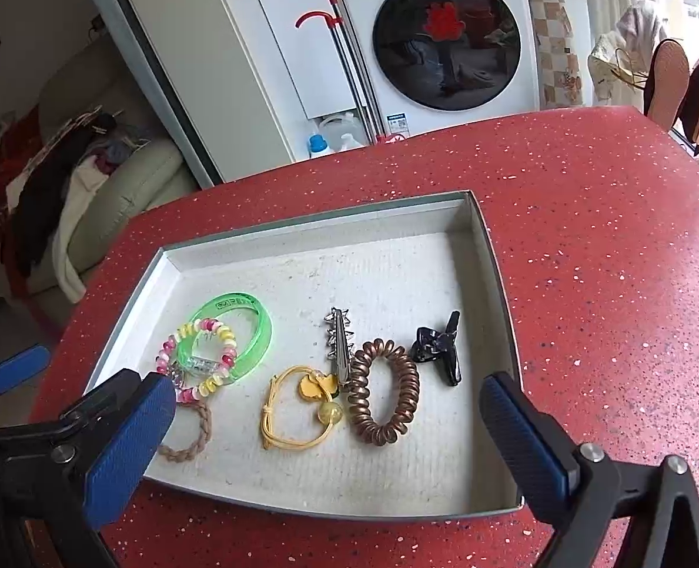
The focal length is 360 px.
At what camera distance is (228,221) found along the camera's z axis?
15.21 inches

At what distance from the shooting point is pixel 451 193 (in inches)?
9.86

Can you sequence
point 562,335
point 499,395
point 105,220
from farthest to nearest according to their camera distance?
point 105,220, point 562,335, point 499,395

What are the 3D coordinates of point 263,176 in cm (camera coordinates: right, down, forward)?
(-10.9, -13.8, 43.9)

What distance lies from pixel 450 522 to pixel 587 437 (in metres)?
0.08

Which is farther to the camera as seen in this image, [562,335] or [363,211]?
[363,211]

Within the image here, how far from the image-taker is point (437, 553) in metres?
0.14

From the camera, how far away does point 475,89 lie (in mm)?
1058

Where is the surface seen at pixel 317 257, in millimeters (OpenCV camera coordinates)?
(-27, -22, 298)

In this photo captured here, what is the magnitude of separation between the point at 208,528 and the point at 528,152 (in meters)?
0.42

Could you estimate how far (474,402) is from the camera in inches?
7.18

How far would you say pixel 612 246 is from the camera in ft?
0.72

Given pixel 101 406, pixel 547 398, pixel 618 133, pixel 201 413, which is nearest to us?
pixel 101 406

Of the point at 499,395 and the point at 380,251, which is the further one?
the point at 380,251

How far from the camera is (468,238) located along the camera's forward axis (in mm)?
263

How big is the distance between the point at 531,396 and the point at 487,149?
26.8 cm

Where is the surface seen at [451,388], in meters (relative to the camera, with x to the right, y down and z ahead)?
(0.058, 0.059, 0.191)

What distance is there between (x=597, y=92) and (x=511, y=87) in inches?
14.65

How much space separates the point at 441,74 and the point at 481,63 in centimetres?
14.6

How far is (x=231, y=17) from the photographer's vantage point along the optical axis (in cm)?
71.1

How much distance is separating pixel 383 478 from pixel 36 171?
130.3 centimetres

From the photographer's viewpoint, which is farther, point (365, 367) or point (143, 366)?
point (143, 366)

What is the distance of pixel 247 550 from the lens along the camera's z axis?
0.510 feet
